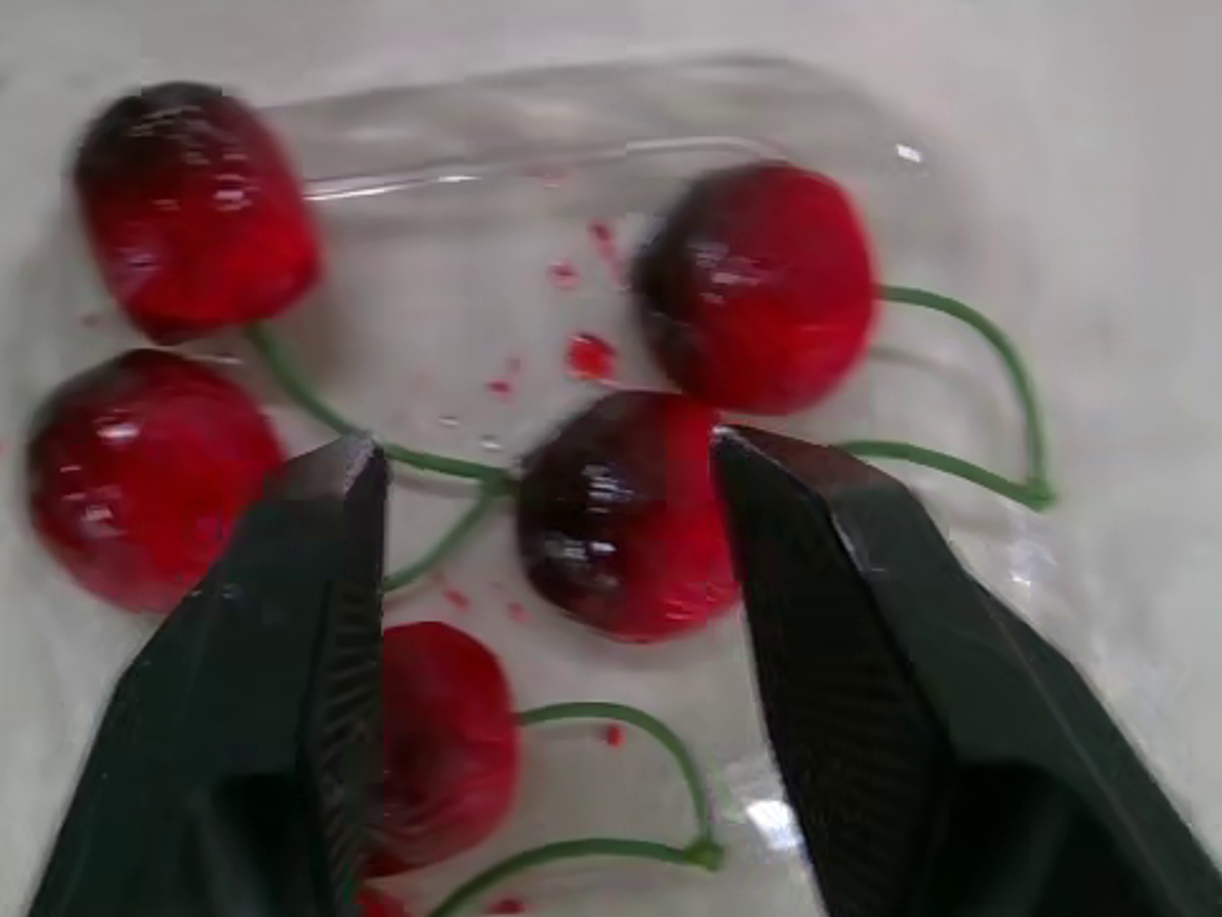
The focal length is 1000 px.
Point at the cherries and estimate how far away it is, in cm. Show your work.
Pixel: (617, 519)
Opposite edges: (607, 399), (635, 639)
Apparent span = sqrt((635 - 607)^2 + (639 - 399)^2) = 242 px
Physical span: about 3.0 cm
Depth = focal length * physical span / apparent span = 1000 * 3.0 / 242 = 12.4 cm
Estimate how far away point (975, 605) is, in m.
0.07
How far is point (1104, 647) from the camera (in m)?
0.14
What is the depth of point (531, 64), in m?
0.14
